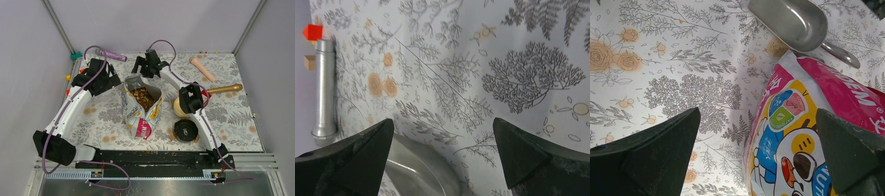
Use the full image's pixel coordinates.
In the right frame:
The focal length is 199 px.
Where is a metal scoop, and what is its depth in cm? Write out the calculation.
Location: (790, 17)
Edge pixels: (788, 47), (822, 10)
Span in pixels = √((822 − 788)² + (47 − 10)²) = 50 px
True span ≈ 8.3 cm
Depth = focal length × true span ÷ span in pixels = 199 × 8.3 ÷ 50 = 33.0 cm
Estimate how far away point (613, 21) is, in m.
0.28
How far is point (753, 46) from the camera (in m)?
0.34
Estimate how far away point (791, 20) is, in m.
0.35
